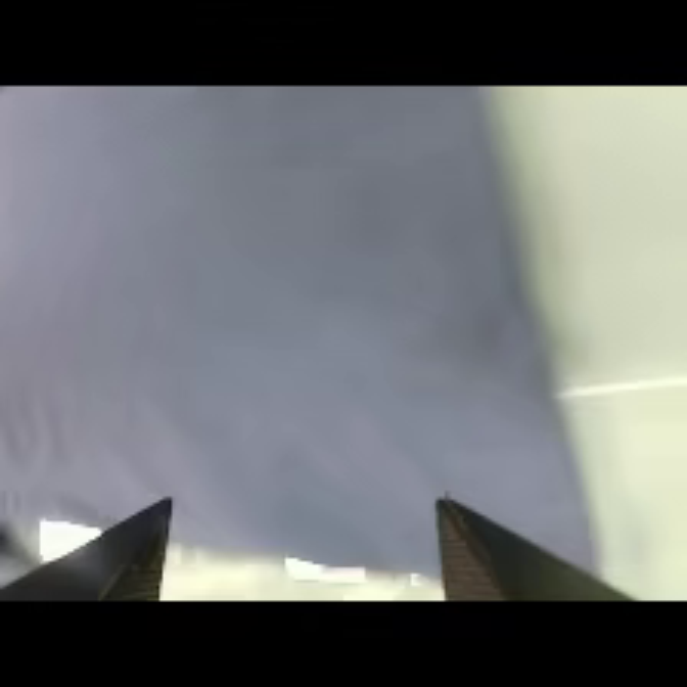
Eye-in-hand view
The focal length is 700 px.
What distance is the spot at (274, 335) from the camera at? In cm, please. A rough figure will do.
26 cm
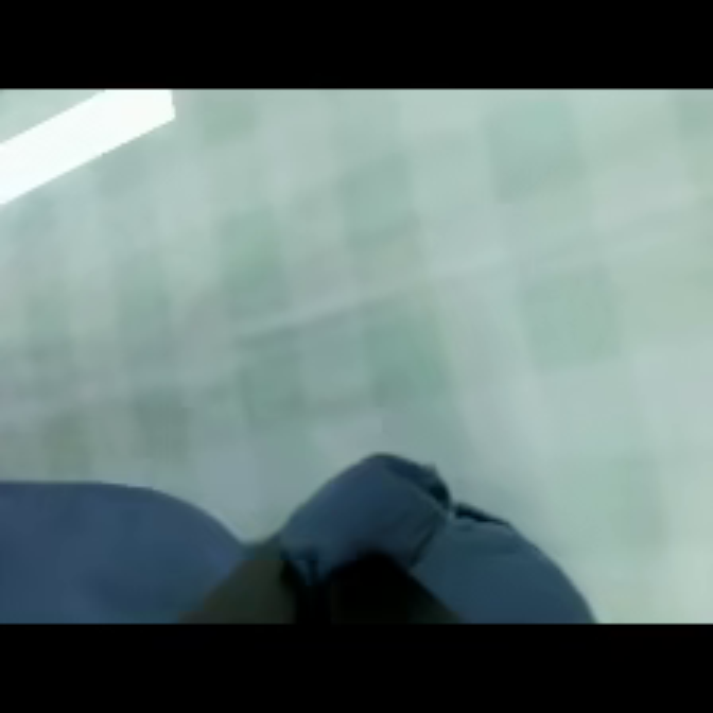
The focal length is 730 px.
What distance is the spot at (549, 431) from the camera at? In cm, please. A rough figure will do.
34 cm
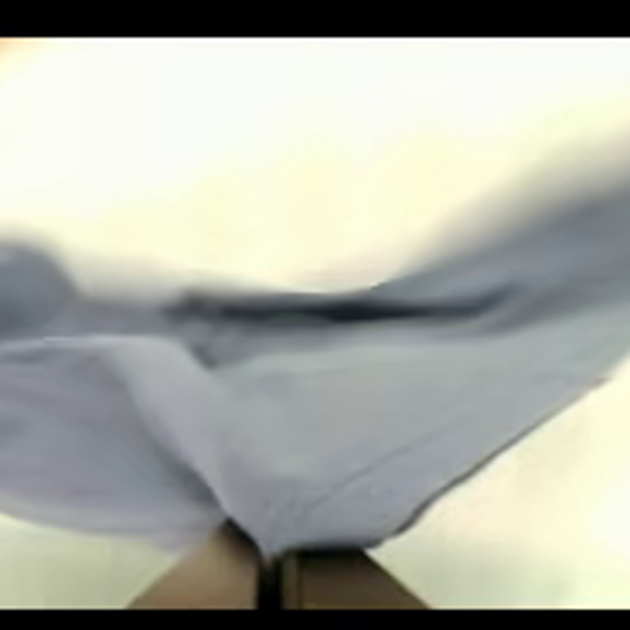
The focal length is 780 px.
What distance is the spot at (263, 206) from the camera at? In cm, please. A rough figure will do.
57 cm
